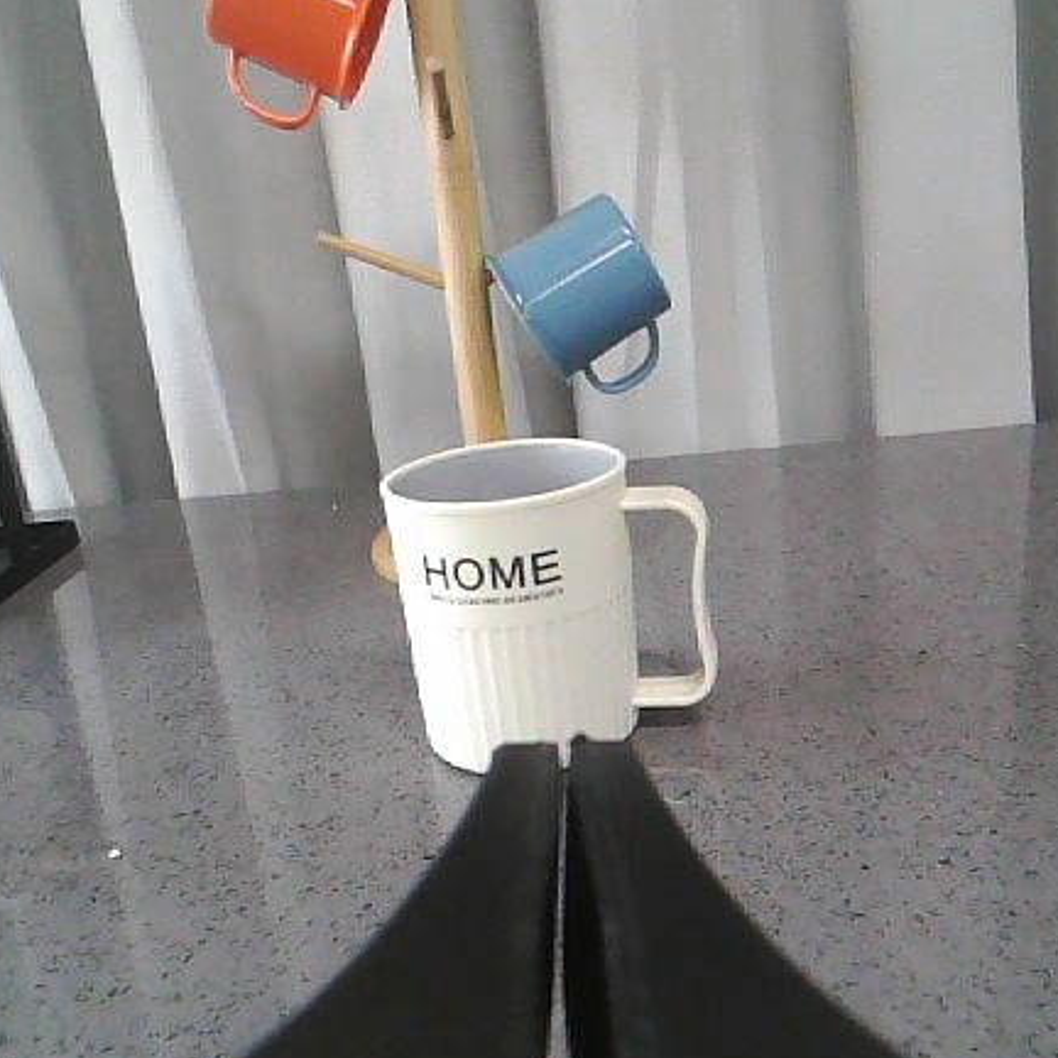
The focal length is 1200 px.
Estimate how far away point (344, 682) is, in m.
0.487
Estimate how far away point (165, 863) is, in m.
0.371
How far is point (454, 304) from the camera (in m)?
0.593
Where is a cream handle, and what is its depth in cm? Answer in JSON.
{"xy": [650, 498], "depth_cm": 39.4}
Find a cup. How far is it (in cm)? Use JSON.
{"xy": [584, 285], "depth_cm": 56.9}
